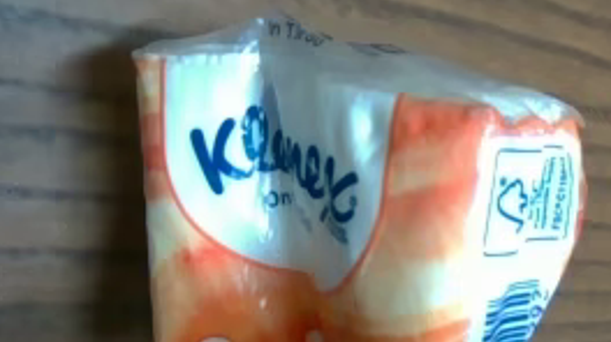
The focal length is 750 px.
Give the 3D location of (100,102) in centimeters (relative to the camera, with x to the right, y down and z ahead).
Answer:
(-2.9, -1.0, 11.7)

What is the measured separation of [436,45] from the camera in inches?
5.82

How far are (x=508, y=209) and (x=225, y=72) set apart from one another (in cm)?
3.8

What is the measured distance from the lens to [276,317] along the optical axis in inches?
3.83

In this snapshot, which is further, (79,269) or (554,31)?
(554,31)

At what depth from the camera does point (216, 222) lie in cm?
9.7

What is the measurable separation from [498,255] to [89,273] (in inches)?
2.61

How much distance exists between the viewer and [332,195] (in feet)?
0.279

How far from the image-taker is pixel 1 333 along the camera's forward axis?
115mm

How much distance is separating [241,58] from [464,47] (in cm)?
7.1

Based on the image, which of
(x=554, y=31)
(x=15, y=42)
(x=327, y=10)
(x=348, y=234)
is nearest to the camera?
(x=348, y=234)

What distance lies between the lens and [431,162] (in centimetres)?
7.8

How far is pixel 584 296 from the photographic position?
0.186 meters

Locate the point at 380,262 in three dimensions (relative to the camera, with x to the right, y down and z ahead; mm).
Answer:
(8, 10, 81)

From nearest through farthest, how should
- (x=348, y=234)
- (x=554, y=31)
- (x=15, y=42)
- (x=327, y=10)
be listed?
(x=348, y=234)
(x=15, y=42)
(x=327, y=10)
(x=554, y=31)

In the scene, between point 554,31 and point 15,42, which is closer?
point 15,42

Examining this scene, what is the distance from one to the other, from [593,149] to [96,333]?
12.1 cm

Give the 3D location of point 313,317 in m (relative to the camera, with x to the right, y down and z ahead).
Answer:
(0.001, 0.018, 0.094)

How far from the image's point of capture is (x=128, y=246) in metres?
0.123

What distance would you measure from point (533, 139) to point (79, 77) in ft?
0.220

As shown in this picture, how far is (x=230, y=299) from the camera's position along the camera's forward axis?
99mm
